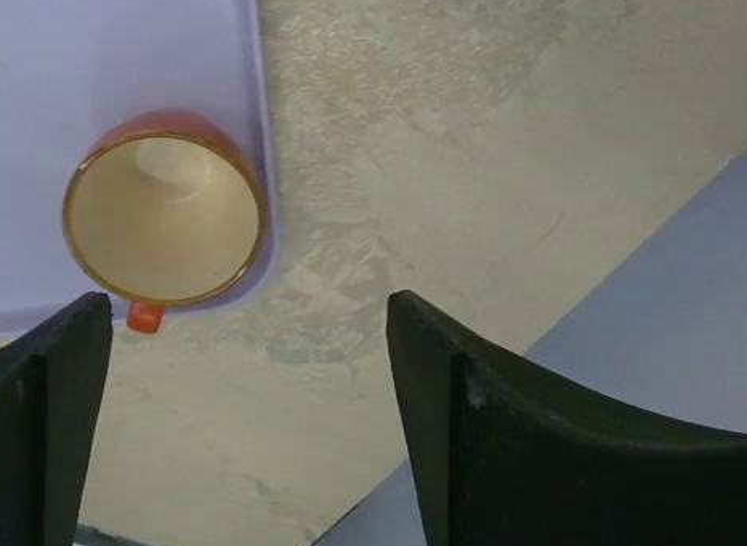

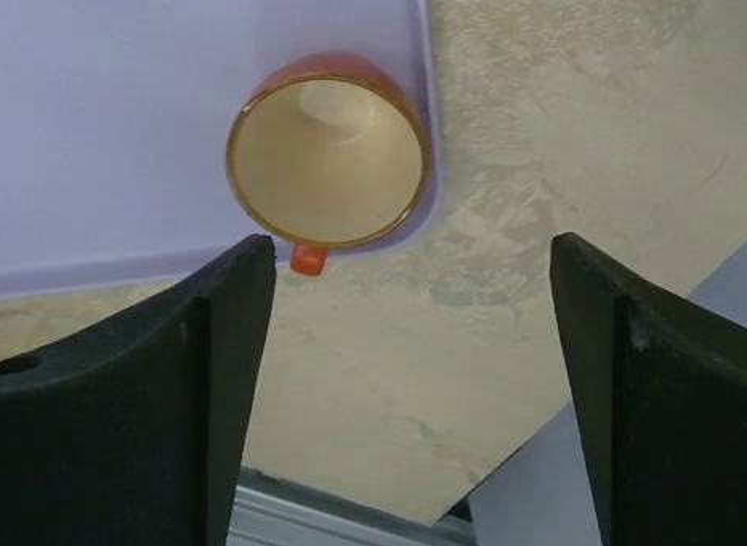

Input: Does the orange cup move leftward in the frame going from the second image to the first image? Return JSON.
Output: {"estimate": "yes"}
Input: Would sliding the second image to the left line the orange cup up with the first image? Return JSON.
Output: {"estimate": "yes"}
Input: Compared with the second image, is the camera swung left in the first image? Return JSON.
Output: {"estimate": "no"}
